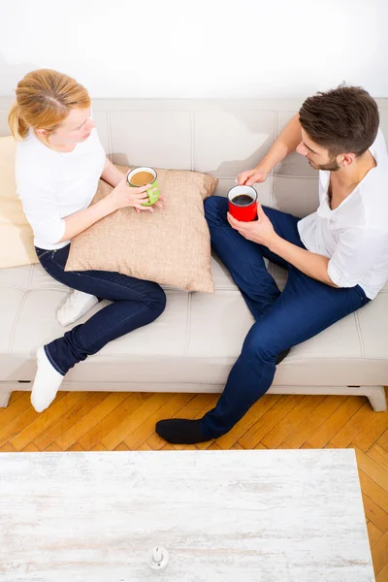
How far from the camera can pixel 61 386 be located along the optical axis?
1.92m

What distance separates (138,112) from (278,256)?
68cm

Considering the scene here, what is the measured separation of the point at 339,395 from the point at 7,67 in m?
1.69

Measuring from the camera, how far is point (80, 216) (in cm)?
169

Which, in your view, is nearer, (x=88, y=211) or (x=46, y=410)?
(x=88, y=211)

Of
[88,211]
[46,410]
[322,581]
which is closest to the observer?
[322,581]

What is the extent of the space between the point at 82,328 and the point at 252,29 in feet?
3.63

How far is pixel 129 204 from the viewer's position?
1689 millimetres

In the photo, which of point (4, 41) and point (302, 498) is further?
point (4, 41)

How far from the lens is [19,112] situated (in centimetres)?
148

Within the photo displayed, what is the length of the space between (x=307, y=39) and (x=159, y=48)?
49 cm

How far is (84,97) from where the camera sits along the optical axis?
1.50 metres

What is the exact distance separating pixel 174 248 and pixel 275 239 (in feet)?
1.04

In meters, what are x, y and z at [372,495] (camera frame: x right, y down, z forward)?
(0.60, 0.68, 1.83)

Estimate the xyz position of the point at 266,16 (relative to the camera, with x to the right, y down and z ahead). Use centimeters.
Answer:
(23, -87, 174)

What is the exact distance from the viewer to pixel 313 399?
206 centimetres

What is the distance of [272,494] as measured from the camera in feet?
4.68

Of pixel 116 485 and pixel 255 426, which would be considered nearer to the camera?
pixel 116 485

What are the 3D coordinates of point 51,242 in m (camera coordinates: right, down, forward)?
(-0.44, -0.15, 1.71)

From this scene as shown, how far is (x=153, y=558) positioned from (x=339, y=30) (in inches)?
64.9

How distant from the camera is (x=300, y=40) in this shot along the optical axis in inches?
71.0

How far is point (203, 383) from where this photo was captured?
1869 millimetres

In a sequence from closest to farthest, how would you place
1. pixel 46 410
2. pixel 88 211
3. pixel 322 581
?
pixel 322 581 → pixel 88 211 → pixel 46 410
